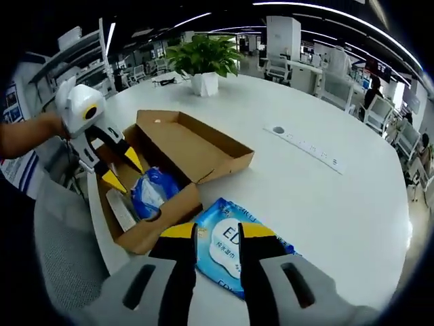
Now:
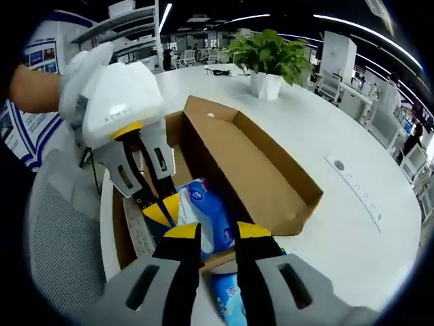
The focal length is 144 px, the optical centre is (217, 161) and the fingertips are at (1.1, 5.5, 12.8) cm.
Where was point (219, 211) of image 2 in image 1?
[170, 182]
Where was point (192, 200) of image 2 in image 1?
[152, 180]
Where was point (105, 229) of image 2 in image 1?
[98, 224]
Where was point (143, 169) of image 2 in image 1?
[117, 175]
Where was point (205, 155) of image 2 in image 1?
[157, 150]
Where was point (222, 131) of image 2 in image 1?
[168, 131]
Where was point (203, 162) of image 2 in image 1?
[156, 155]
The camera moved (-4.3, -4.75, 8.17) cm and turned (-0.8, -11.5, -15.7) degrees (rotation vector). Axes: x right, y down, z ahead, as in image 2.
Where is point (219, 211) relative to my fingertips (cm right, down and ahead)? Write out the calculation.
Same point in image 1: (170, 182)
Lens distortion: small
Without the rotation = (170, 182) rotated by (0.8, 11.5, 15.7) degrees = (197, 170)
Parallax in y = 170 − 211 = -41 px
Pixels from centre = 170 − 161 = 9 px
Depth = (focal length × move down − pixels from centre × move ahead) / parallax = (144 × (-4.75) − 9 × 8.17) / (-41) = (-684 − 73.53) / (-41) = -757.53 / (-41) = 18.5 cm
Right of the camera ≈ 0.2 cm
Down from the camera ≈ 6.8 cm
Offset = (right, down, depth) − fingertips = (0.2, 6.8, 18.5) − (1.1, 5.5, 12.8) = (-0.9, 1.3, 5.7) cm
Is that point where the fingertips would close? no
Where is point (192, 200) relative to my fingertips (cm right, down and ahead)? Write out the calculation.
Same point in image 1: (152, 180)
Lens distortion: small
Without the rotation = (152, 180) rotated by (0.8, 11.5, 15.7) degrees = (182, 163)
Parallax in y = 163 − 200 = -37 px
Pixels from centre = 163 − 161 = 2 px
Depth = (focal length × move down − pixels from centre × move ahead) / parallax = (144 × (-4.75) − 2 × 8.17) / (-37) = (-684 − 16.34) / (-37) = -700.34 / (-37) = 18.9 cm
Right of the camera ≈ -3.4 cm
Down from the camera ≈ 5.4 cm
Offset = (right, down, depth) − fingertips = (-3.4, 5.4, 18.9) − (1.1, 5.5, 12.8) = (-4.5, -0.1, 6.1) cm
Is that point where the fingertips would close? no
